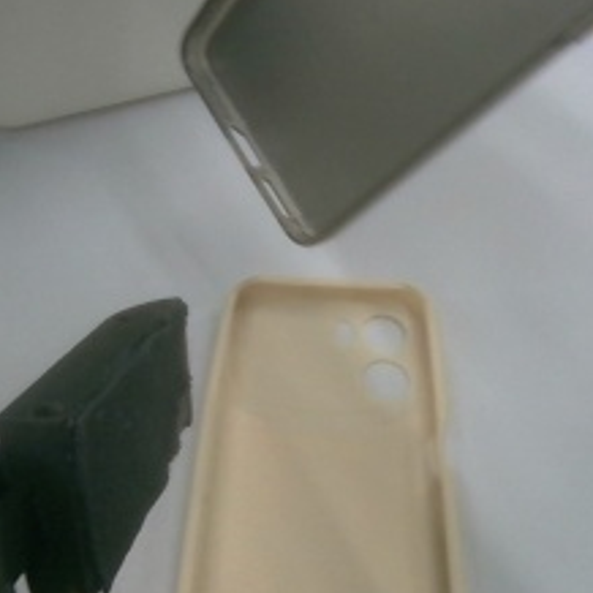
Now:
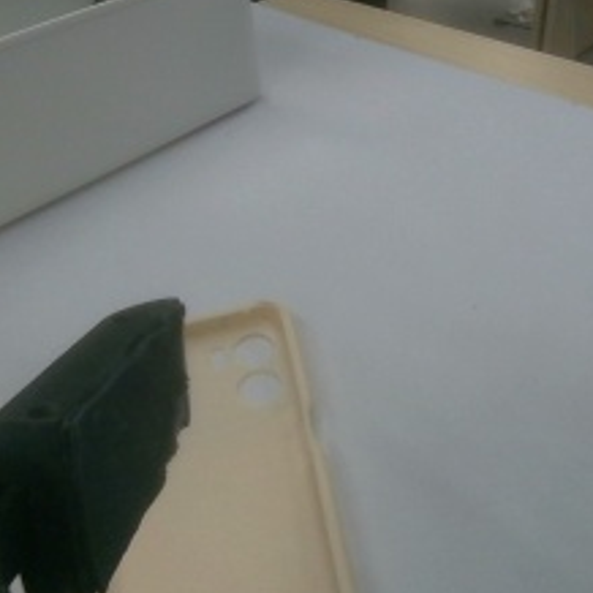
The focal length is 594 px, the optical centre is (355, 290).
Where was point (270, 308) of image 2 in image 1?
[413, 294]
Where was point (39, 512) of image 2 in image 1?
on the gripper
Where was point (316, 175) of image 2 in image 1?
[472, 147]
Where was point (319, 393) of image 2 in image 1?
[449, 406]
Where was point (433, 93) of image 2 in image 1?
out of view
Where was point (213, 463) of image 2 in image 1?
[328, 454]
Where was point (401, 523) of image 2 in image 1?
[519, 584]
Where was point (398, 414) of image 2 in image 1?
[530, 457]
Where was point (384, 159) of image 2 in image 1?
[548, 149]
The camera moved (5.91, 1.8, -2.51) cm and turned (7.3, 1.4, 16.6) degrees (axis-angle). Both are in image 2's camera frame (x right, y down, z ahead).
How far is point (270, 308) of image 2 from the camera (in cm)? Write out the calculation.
Match in image 1: (413, 294)
Lens distortion: small
Corrected for the turn = (413, 294) rotated by (-7.3, -1.4, -16.6) degrees = (409, 354)
Disparity in x = 409 − 270 = 139 px
Pixels from centre = 409 − 355 = 54 px
Depth = (focal length × move right − pixels from centre × move ahead) / disparity = (594 × 5.91 − 54 × (-2.51)) / 139 = (3510.54 − (-135.54)) / 139 = 3646.08 / 139 = 26.2 cm
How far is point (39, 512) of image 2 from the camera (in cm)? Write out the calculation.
Match in image 1: it moves with the camera, so can't triangulate
Depth by eye ≈ 6.6 cm
